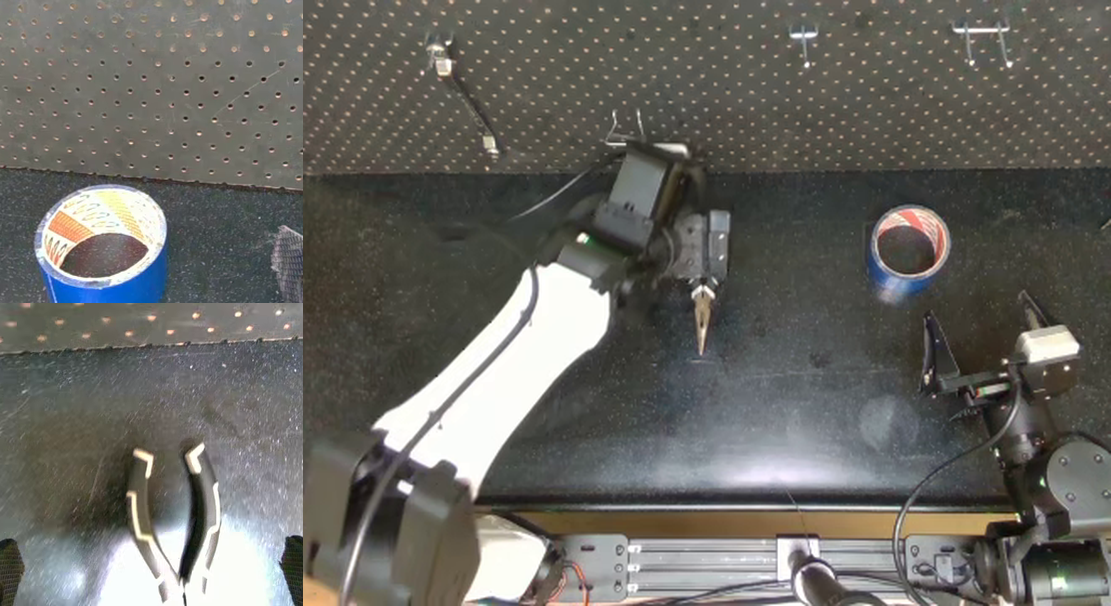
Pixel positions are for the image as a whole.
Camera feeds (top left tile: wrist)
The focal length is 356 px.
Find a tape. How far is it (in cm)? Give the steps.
Pixel: (138, 273)
Opposite edges: (35, 249), (167, 249)
Size in pixels = 167 - 35 = 132 px
True size: about 8.4 cm
Distance from the camera = focal length * true size / size in pixels = 356 * 8.4 / 132 = 22.7 cm
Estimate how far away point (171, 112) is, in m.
0.325
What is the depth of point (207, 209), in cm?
31.5
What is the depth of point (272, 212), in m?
0.304
